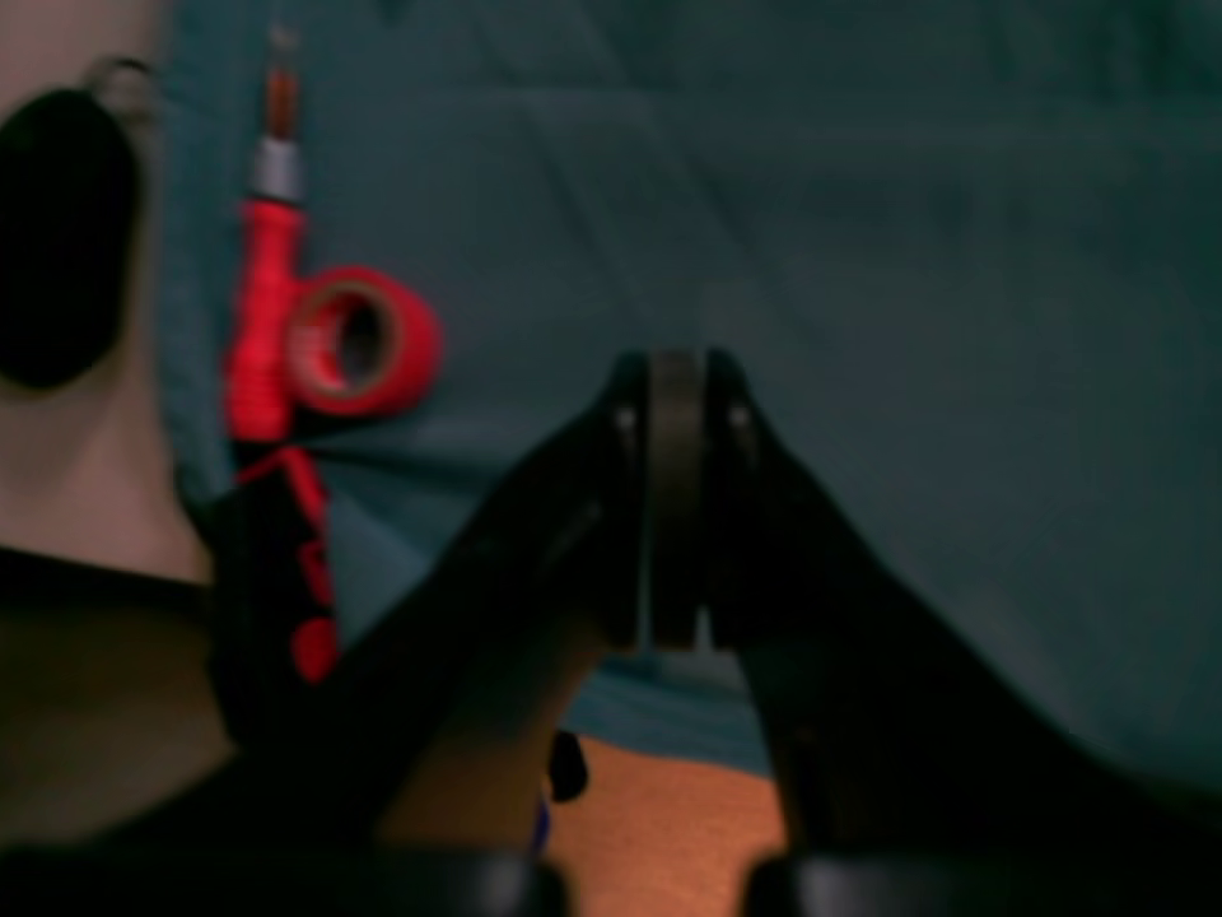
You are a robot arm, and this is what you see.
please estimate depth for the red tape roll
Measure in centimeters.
22.9 cm
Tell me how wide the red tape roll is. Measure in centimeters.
4.9 cm
